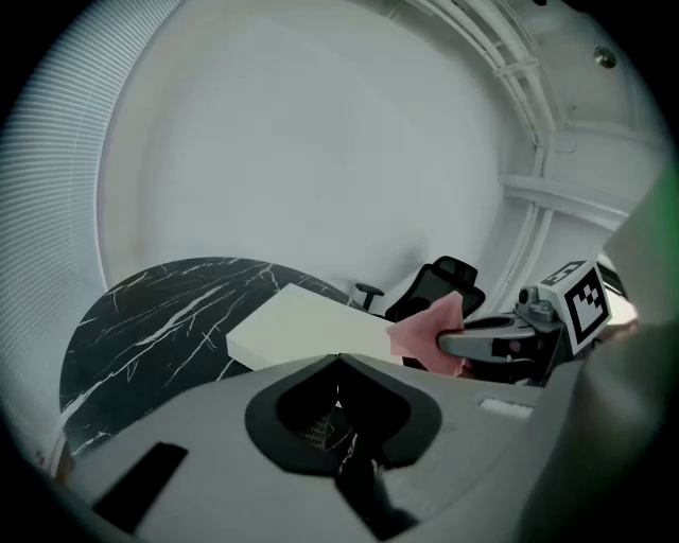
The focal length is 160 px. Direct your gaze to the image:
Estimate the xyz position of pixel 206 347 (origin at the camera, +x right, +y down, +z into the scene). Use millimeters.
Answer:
(-248, 140, 235)

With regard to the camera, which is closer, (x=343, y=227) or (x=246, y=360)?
(x=246, y=360)

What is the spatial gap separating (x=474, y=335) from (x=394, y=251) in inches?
40.72

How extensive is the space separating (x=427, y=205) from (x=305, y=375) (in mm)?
1264

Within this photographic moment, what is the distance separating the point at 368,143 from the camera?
2.491 ft

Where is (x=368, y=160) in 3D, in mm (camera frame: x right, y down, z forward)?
(176, -650, 803)

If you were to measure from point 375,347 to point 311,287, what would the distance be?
0.349m

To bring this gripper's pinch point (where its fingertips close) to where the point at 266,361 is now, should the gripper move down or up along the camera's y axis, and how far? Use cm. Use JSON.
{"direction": "down", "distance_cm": 8.2}

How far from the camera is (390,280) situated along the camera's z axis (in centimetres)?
120.0

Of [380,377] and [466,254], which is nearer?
[380,377]

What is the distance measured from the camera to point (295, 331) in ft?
0.951

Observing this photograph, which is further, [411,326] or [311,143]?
[311,143]

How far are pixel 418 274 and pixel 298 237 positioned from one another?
0.936m

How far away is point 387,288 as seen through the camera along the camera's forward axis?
1.225m

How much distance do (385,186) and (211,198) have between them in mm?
1003

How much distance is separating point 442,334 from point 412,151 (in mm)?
1139

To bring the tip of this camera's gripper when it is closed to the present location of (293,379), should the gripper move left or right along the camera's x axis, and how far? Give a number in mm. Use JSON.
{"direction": "left", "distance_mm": 29}

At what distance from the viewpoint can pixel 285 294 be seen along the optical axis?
38.8cm

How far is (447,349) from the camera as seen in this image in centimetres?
14.3

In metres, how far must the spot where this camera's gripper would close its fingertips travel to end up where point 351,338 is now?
0.227

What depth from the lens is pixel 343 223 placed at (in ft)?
3.050

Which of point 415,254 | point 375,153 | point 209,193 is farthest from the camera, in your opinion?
point 415,254

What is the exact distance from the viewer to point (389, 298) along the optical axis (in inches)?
50.11

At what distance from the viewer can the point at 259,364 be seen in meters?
0.225

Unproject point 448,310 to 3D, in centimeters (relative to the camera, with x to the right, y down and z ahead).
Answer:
(12.1, 4.1, 15.3)

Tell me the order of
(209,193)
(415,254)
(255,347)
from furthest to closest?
1. (415,254)
2. (209,193)
3. (255,347)

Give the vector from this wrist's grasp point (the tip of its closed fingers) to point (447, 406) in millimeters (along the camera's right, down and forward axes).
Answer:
(31, -5, -69)
